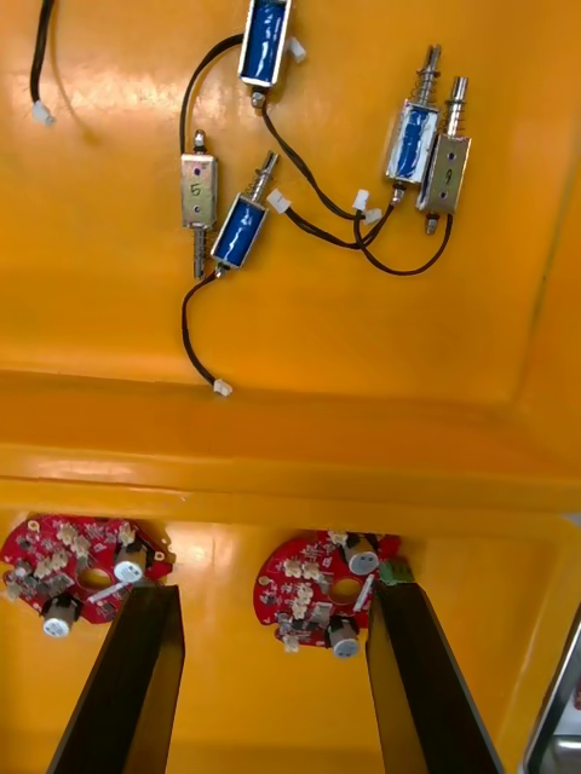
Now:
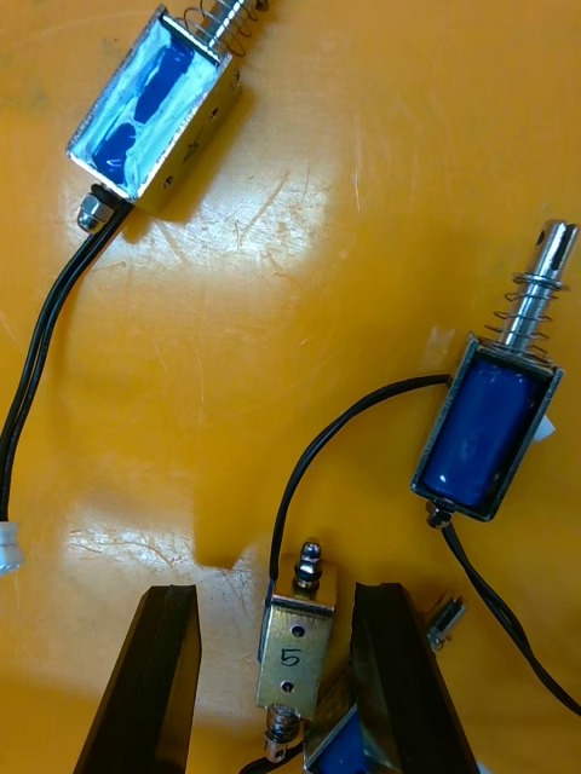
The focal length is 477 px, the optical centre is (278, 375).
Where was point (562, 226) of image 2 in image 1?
out of view
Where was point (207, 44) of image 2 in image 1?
out of view
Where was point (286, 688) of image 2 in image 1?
[196, 210]
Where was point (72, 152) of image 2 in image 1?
out of view
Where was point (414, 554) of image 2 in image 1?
[255, 145]
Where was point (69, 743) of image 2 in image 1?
[84, 309]
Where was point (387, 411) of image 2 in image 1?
[231, 61]
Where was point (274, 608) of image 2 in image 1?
[184, 161]
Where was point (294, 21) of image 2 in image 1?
out of view
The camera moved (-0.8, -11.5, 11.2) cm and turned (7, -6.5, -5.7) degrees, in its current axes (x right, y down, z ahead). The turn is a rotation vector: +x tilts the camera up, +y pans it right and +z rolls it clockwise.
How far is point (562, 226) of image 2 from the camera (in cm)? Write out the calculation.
Match in image 1: out of view, so can't triangulate
Estimated depth ~ 7.7 cm
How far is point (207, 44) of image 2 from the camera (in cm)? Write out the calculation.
Match in image 1: out of view, so can't triangulate
Estimated depth ~ 7.9 cm
